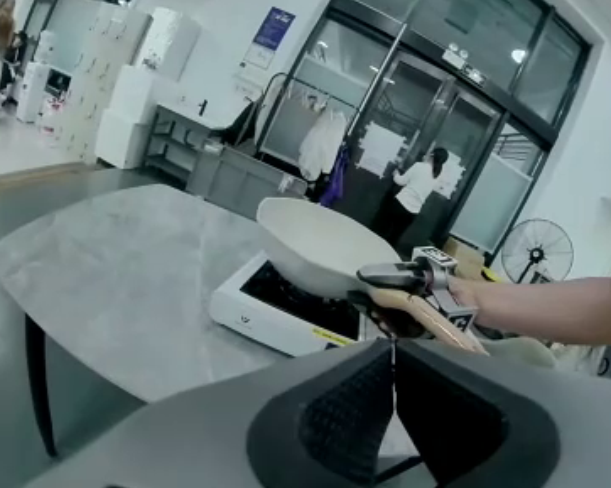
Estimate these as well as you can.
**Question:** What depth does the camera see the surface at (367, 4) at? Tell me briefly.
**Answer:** Roughly 2.2 metres from the viewpoint.

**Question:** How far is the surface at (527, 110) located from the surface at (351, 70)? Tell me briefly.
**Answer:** 2.3 metres or so.

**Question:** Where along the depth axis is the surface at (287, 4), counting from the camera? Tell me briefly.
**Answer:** 2.1 metres or so.

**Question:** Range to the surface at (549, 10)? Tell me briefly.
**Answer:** It's about 1.6 metres away.

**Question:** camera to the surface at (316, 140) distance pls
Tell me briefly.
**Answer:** Looks like 2.6 metres.

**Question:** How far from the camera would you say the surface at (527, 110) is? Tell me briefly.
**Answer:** The camera is 2.2 metres from the surface at (527, 110).

